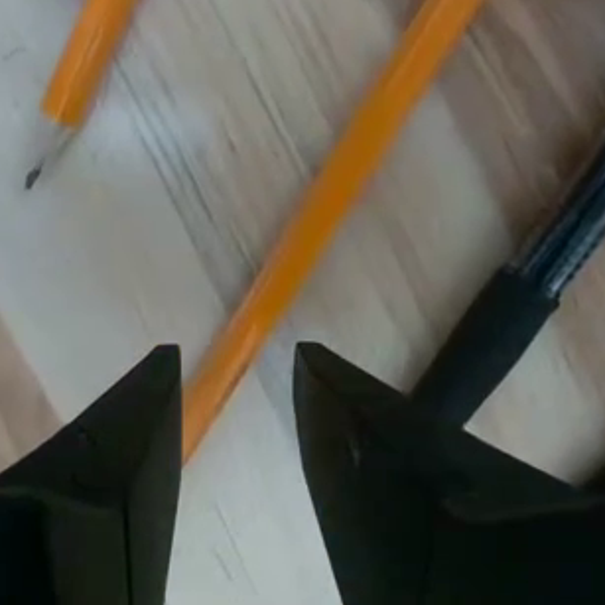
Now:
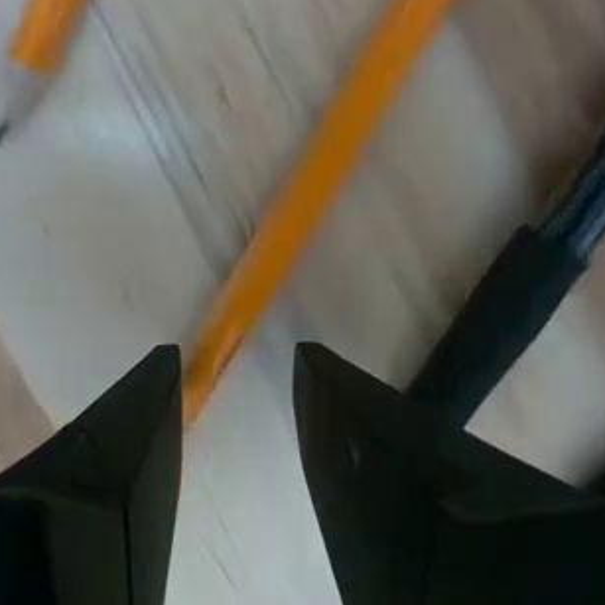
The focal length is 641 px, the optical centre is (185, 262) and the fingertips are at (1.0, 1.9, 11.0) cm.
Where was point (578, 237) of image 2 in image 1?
[550, 278]
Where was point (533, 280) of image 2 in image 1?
[511, 315]
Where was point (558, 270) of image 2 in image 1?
[534, 307]
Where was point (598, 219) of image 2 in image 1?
[567, 263]
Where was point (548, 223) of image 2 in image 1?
[524, 265]
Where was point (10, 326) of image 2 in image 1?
[35, 348]
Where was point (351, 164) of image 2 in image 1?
[347, 210]
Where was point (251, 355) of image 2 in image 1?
[257, 378]
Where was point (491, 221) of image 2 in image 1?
[472, 263]
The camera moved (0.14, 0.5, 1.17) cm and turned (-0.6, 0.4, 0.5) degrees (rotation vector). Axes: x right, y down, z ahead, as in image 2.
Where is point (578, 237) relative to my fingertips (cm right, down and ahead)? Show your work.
Match in image 1: (550, 278)
Lens distortion: small
Without the rotation = (550, 278) rotated by (0.6, -0.4, -0.5) degrees = (544, 268)
Shift in x = 544 - 578 = -34 px
Pixels from centre = 544 - 185 = 359 px
Depth = (focal length · move right - pixels from centre · move ahead) / shift = (641 · 0.14 - 359 · 1.17) / (-34) = (89.74 - 420.03) / (-34) = -330.29 / (-34) = 9.7 cm
Right of the camera = (x - centre x) · depth / focal length = (578 - 185) · 9.7 / 641 = 5.9 cm
Down from the camera = (y - centre y) · depth / focal length = (237 - 262) · 9.7 / 641 = -0.4 cm
Offset = (right, down, depth) - fingertips = (5.9, -0.4, 9.7) - (1.0, 1.9, 11.0) = (4.9, -2.3, -1.3) cm
Would closing now pinch that exact spot? no
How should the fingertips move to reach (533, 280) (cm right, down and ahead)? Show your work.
Match in image 1: (511, 315)
Lens distortion: small
Without the rotation = (511, 315) rotated by (0.6, -0.4, -0.5) degrees = (506, 305)
Shift in x = 506 - 533 = -27 px
Pixels from centre = 506 - 185 = 321 px
Depth = (focal length · move right - pixels from centre · move ahead) / shift = (641 · 0.14 - 321 · 1.17) / (-27) = (89.74 - 375.57) / (-27) = -285.83 / (-27) = 10.6 cm
Right of the camera = (x - centre x) · depth / focal length = (533 - 185) · 10.6 / 641 = 5.8 cm
Down from the camera = (y - centre y) · depth / focal length = (280 - 262) · 10.6 / 641 = 0.3 cm
Offset = (right, down, depth) - fingertips = (5.8, 0.3, 10.6) - (1.0, 1.9, 11.0) = (4.8, -1.6, -0.4) cm
Would closing now pinch that exact spot? maybe
